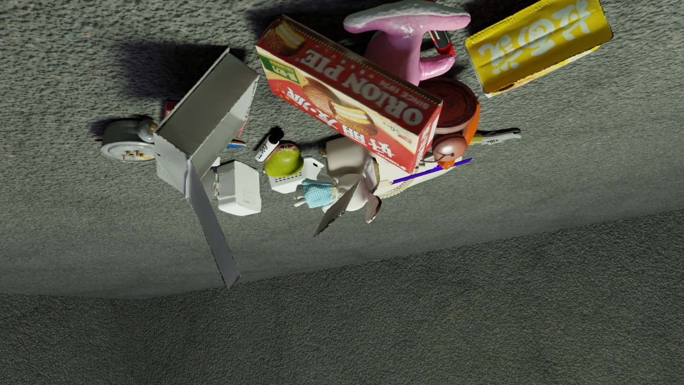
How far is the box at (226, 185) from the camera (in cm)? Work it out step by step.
Opposite edges: (198, 179), (259, 179)
Physical span ≈ 13.6 cm
Apparent span = 259 - 198 = 61 px
Focal length ≈ 490 px
Depth = focal length · physical span / apparent span = 490 · 13.6 / 61 = 109.2 cm
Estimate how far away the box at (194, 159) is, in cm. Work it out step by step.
Opposite edges: (245, 64), (224, 284)
Physical span ≈ 30.5 cm
Apparent span = √((245 - 224)² + (284 - 64)²) = 221 px
Depth = focal length · physical span / apparent span = 490 · 30.5 / 221 = 67.6 cm
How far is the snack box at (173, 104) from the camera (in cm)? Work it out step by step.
Opposite edges: (163, 108), (244, 127)
Physical span ≈ 14.2 cm
Apparent span = √((244 - 163)² + (127 - 108)²) = 83 px
Depth = focal length · physical span / apparent span = 490 · 14.2 / 83 = 83.8 cm
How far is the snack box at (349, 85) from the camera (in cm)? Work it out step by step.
Opposite edges: (258, 41), (431, 141)
Physical span ≈ 25.7 cm
Apparent span = √((431 - 258)² + (141 - 41)²) = 200 px
Depth = focal length · physical span / apparent span = 490 · 25.7 / 200 = 63.0 cm
